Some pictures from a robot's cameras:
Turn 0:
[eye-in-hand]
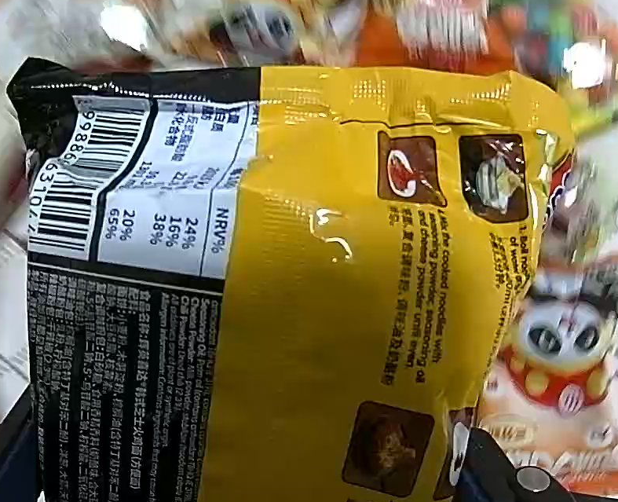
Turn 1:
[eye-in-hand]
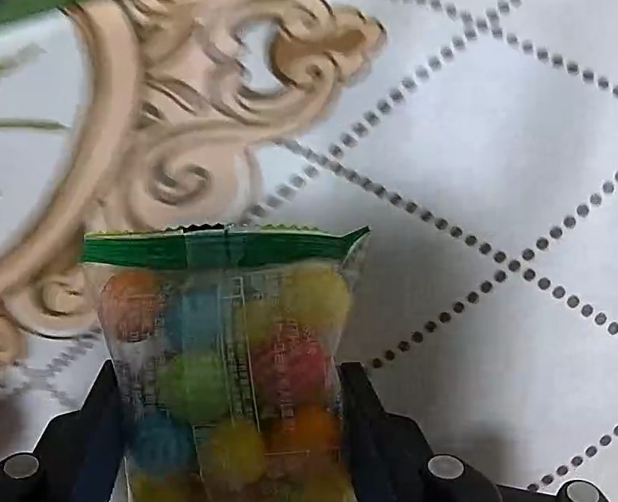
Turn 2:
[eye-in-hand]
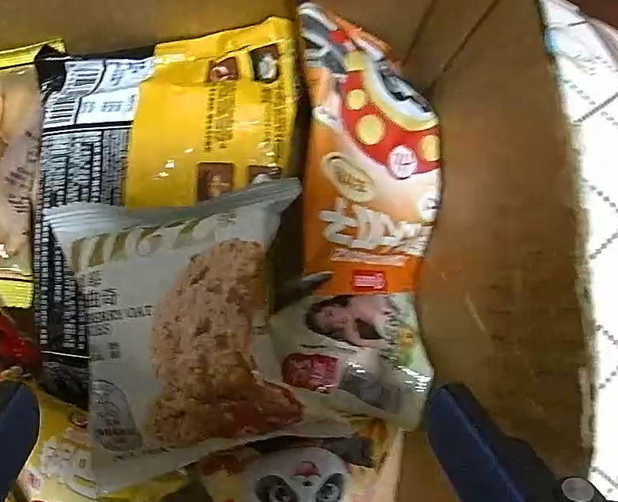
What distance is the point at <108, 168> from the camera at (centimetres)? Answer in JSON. {"result_cm": 16.0}
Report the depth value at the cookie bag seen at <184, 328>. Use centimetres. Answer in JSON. {"result_cm": 12.0}
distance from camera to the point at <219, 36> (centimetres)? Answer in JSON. {"result_cm": 18.0}
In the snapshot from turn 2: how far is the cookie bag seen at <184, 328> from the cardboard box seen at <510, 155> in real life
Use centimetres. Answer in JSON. {"result_cm": 10.5}
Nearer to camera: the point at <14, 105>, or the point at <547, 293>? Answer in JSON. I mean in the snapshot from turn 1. {"result": "point at <547, 293>"}
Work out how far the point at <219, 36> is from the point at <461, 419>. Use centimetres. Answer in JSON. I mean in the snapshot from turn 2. {"result_cm": 16.3}
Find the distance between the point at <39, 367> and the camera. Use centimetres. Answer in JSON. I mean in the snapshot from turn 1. {"result_cm": 14.3}
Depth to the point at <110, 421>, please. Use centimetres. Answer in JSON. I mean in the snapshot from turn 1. {"result_cm": 8.8}
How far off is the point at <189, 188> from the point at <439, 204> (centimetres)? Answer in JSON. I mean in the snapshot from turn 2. {"result_cm": 9.3}
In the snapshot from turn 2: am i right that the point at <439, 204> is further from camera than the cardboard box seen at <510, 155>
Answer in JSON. {"result": true}
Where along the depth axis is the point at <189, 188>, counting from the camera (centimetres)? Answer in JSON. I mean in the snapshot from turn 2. {"result_cm": 15.9}
